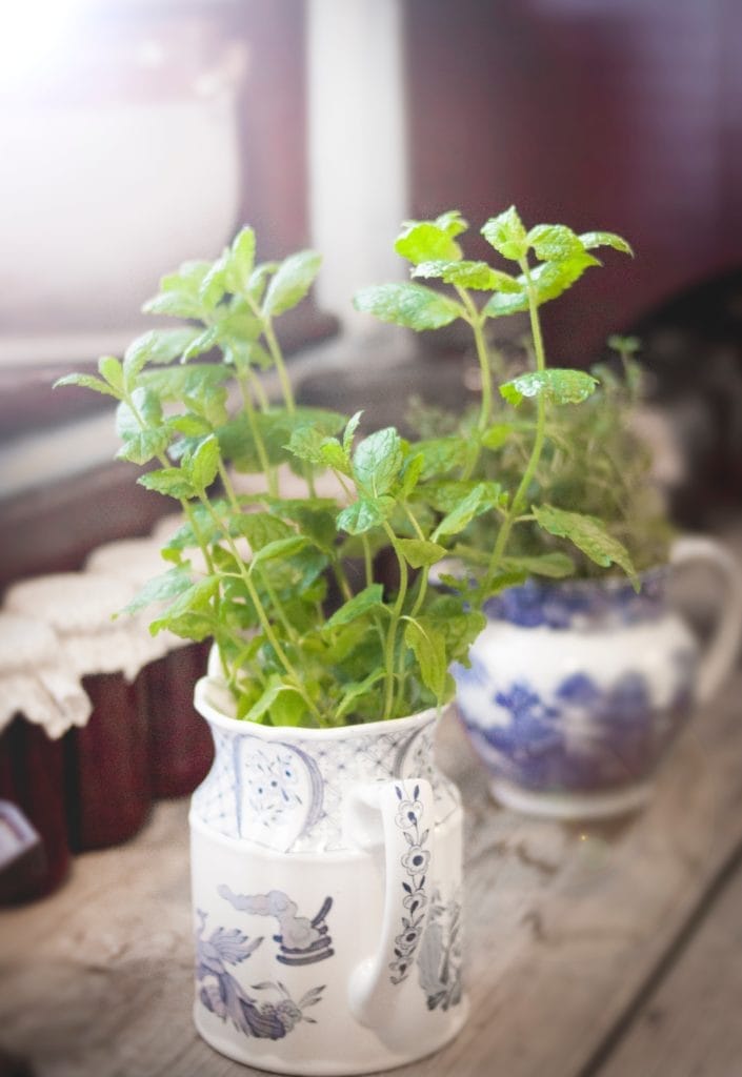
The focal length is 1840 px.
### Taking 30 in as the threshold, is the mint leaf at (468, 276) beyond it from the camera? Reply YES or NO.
NO

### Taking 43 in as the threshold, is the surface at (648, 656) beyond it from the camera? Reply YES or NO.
NO

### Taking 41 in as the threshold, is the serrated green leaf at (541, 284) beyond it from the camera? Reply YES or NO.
NO

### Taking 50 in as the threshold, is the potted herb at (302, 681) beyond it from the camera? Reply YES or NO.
NO

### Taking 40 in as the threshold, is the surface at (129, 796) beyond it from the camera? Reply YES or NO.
NO

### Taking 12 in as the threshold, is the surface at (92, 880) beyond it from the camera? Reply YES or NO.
YES

